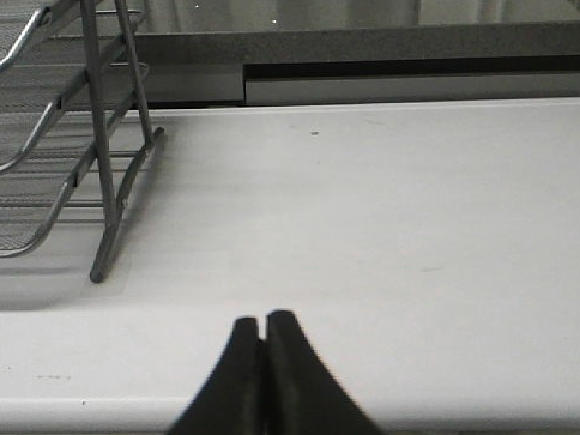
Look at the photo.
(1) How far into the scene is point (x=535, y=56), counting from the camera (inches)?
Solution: Approximately 28 inches.
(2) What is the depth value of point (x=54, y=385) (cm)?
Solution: It's about 35 centimetres away.
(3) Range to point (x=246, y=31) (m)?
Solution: Estimated at 0.70 metres.
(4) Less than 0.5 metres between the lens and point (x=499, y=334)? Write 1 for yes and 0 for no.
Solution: 1
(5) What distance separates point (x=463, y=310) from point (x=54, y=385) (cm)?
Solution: Straight line: 27 centimetres.
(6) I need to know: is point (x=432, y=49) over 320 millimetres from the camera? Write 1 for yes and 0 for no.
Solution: 1
